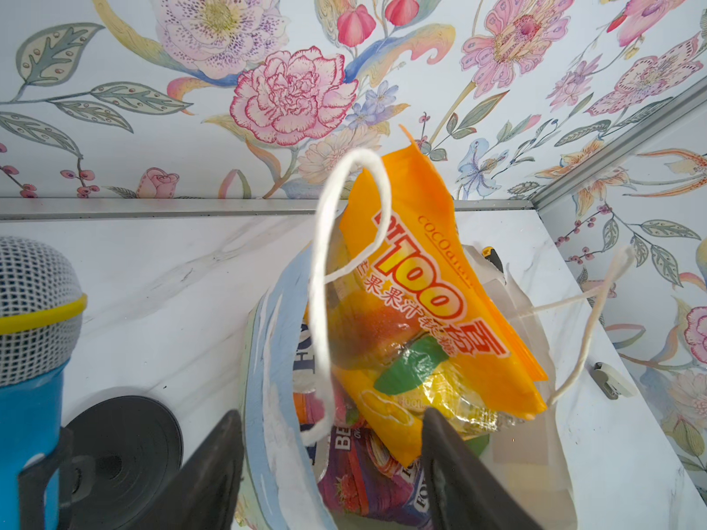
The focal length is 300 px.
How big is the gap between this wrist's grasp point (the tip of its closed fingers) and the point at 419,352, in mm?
82

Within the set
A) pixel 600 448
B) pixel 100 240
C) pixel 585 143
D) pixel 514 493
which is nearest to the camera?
pixel 514 493

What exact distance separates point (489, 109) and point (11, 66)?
59.9 centimetres

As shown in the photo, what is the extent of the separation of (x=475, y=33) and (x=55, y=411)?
50.0 centimetres

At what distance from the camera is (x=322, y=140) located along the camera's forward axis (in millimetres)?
437

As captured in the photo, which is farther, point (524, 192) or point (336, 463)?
point (524, 192)

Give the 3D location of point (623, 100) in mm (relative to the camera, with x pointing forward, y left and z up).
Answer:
(600, -514, 295)

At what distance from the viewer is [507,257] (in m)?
0.678

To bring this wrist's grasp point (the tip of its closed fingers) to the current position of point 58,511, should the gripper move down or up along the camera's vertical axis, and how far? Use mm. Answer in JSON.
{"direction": "down", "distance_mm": 57}

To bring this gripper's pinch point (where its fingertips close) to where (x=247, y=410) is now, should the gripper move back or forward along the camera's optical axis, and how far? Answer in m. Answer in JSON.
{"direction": "forward", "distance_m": 0.049}

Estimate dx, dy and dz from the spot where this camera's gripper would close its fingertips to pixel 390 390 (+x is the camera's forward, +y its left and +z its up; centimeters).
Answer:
(8.2, -2.8, -2.0)

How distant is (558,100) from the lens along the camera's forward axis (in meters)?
0.547

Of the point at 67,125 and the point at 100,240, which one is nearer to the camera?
the point at 67,125

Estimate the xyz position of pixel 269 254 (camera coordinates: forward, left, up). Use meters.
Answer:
(0.435, 0.127, 0.015)

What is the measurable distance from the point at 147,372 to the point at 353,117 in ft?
1.303

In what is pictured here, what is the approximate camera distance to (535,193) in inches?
33.76

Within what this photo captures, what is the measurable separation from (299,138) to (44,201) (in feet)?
1.101

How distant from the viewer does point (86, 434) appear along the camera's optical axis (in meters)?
0.264

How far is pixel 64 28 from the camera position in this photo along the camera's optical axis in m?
0.229

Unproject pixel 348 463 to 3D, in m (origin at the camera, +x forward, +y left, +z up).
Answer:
(0.209, 0.004, -0.128)

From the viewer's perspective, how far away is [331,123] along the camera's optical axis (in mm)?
418

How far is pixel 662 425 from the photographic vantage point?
2.330ft

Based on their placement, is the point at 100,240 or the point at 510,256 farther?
the point at 510,256

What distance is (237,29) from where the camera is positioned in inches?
10.95

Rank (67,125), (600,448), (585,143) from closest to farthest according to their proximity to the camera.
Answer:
(67,125)
(600,448)
(585,143)

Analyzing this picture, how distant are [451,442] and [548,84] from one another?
0.605 meters

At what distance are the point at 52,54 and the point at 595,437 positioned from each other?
0.892 metres
